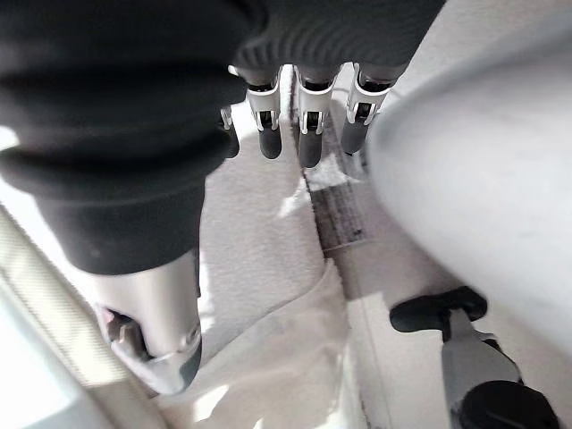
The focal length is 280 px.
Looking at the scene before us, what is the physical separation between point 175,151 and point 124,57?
24 millimetres

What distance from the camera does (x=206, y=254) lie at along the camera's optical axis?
379 millimetres

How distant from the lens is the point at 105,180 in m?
0.07

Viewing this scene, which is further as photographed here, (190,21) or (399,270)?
(399,270)

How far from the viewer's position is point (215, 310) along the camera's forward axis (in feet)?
1.28

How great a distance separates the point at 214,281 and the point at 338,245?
32.1cm

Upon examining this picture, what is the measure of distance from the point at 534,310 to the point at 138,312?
21.1 centimetres

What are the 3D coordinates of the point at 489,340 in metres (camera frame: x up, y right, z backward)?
(-0.172, 0.331, -0.433)

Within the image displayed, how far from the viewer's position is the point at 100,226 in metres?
0.08

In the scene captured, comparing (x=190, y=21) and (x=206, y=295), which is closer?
(x=190, y=21)

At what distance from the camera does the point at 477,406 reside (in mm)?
312

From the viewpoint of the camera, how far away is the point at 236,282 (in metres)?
0.40

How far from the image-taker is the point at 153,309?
0.446ft

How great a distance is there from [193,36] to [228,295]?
363 mm

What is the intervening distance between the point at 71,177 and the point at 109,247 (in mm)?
25

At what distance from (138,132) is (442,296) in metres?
0.66

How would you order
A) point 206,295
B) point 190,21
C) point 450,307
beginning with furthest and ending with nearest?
1. point 450,307
2. point 206,295
3. point 190,21

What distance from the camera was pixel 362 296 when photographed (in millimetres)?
620

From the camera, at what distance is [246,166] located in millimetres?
392

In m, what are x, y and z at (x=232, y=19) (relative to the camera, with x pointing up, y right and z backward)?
(0.049, -0.009, -0.067)

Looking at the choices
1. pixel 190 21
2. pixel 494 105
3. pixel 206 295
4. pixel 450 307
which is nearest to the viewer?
pixel 190 21

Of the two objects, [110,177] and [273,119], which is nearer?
[110,177]

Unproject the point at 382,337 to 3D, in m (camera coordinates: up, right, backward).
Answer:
(-0.239, 0.242, -0.624)
